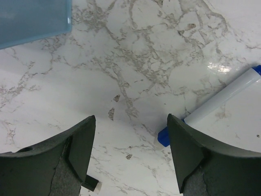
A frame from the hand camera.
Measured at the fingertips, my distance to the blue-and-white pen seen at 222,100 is 82 millimeters.
